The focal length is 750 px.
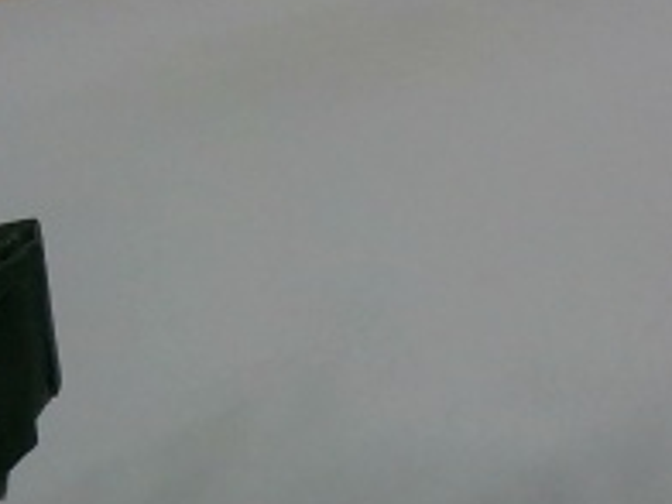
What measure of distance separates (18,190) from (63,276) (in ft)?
0.165

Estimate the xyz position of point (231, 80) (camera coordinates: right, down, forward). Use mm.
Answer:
(-42, -70, 301)

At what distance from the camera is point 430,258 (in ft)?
0.724

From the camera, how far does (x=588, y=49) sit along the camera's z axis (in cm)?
30.8

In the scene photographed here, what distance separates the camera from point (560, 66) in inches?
11.73

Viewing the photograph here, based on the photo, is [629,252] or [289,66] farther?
[289,66]

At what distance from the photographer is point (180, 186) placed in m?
0.251

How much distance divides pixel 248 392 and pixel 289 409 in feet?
0.039

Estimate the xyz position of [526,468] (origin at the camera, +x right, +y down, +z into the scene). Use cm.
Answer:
(4.3, 4.9, 16.9)

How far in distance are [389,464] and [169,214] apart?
11.3 cm

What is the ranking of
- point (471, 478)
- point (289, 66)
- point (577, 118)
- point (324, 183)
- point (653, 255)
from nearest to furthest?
point (471, 478)
point (653, 255)
point (324, 183)
point (577, 118)
point (289, 66)

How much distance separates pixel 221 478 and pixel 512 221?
118mm

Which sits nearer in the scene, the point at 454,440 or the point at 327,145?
the point at 454,440

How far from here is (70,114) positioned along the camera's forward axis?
288 millimetres

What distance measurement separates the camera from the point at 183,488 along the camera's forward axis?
169 millimetres

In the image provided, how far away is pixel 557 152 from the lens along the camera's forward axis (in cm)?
25.6

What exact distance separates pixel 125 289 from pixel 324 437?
0.077m

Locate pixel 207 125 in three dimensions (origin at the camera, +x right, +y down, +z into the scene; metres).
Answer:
(-0.048, -0.048, 0.278)

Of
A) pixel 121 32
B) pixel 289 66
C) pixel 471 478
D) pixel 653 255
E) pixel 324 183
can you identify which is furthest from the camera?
pixel 121 32

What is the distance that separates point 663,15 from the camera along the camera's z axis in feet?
1.074

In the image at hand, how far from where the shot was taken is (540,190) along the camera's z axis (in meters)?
0.242

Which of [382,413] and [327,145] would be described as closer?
[382,413]

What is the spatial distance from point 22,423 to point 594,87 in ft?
0.848
